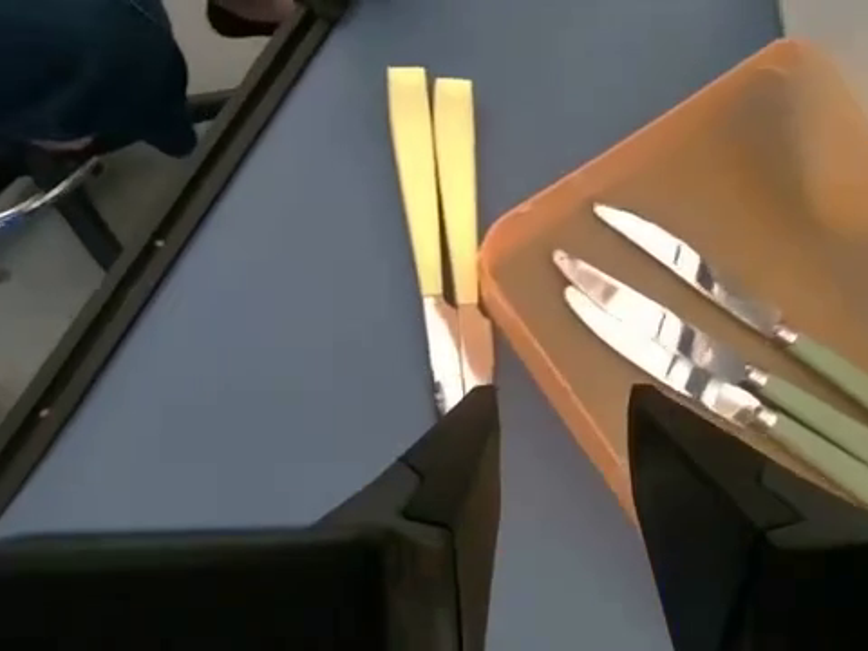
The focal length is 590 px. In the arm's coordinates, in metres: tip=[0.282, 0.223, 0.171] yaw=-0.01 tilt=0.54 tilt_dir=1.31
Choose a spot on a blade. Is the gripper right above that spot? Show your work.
Blade: at (660, 245)
Spot straight below the gripper: (471, 419)
Gap right in the image ≈ 0.096 m
Gap up in the image ≈ 0.087 m
Image right, in the arm's axes = (cos(yaw), sin(yaw)) = (cos(-0.01), sin(-0.01)) = (1.000, -0.010)
Image up, in the arm's axes = (-sin(yaw), cos(yaw)) = (0.010, 1.000)
Move = gap right × image right + gap up × image up = 0.096 × (1.000, -0.010) + 0.087 × (0.010, 1.000) = (0.097, 0.086) m
Goal = tip + move = (0.282, 0.223) + (0.097, 0.086) = (0.379, 0.309) m
Distance to move = √(0.097² + 0.086²) = 0.130 m
Lined up (within 0.02 m)? 0.130 ≥ 0.02, so no
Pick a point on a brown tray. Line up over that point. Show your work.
Brown tray: at (762, 170)
Spot straight below the gripper: (471, 419)
Gap right in the image ≈ 0.158 m
Gap up in the image ≈ 0.133 m
Image right, in the arm's axes = (cos(yaw), sin(yaw)) = (cos(-0.01), sin(-0.01)) = (1.000, -0.010)
Image up, in the arm's axes = (-sin(yaw), cos(yaw)) = (0.010, 1.000)
Move = gap right × image right + gap up × image up = 0.158 × (1.000, -0.010) + 0.133 × (0.010, 1.000) = (0.159, 0.131) m
Goal = tip + move = (0.282, 0.223) + (0.159, 0.131) = (0.441, 0.354) m
Distance to move = √(0.159² + 0.131²) = 0.206 m
Lined up to begin with (within 0.02 m)? 0.206 ≥ 0.02, so no
